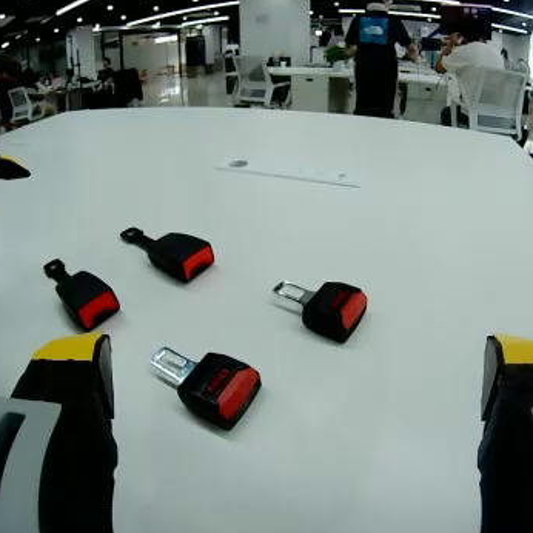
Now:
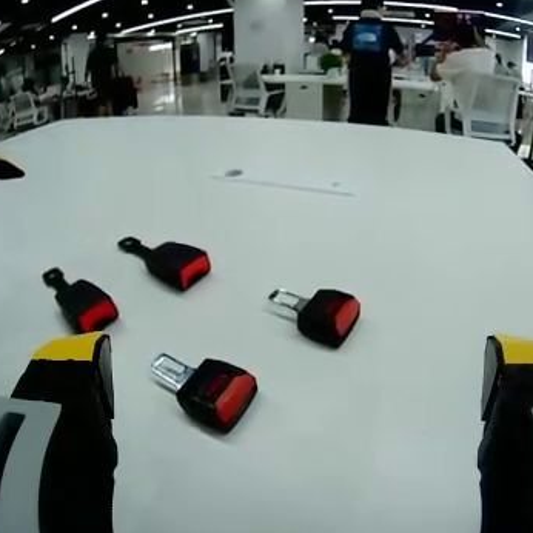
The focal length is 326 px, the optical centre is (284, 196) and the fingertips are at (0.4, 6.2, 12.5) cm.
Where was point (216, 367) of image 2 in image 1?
[218, 361]
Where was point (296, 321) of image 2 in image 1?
[301, 314]
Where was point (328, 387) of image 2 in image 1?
[332, 382]
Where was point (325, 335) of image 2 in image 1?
[331, 329]
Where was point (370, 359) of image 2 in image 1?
[375, 354]
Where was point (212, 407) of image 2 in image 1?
[214, 403]
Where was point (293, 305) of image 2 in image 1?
[298, 298]
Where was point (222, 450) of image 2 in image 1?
[224, 446]
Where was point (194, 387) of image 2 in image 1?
[196, 382]
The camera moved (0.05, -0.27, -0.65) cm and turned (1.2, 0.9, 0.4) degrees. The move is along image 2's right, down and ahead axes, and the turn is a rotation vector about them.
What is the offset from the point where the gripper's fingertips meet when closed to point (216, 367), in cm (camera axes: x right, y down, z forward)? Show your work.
In image 1: (218, 361)
Lens distortion: too large to triangulate
Depth ≈ 22.3 cm
Right of the camera ≈ -5.2 cm
Down from the camera ≈ 13.2 cm
From the fingertips = (right, down, depth) - fingertips = (-5.2, 13.2, 22.3) - (0.4, 6.2, 12.5) = (-5.6, 7.0, 9.8) cm
Between the fingers? no
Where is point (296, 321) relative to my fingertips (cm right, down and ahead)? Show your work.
In image 1: (301, 314)
Lens distortion: small
Without the rotation = (301, 314) rotated by (-1.2, -0.9, -0.4) degrees = (297, 322)
Parallax in x = 297 - 296 = 1 px, too small to triangulate
Depth ≈ 28.8 cm
Right of the camera ≈ 1.1 cm
Down from the camera ≈ 11.6 cm
From the fingertips = (right, down, depth) - fingertips = (1.1, 11.6, 28.8) - (0.4, 6.2, 12.5) = (0.7, 5.4, 16.3) cm
Between the fingers? no
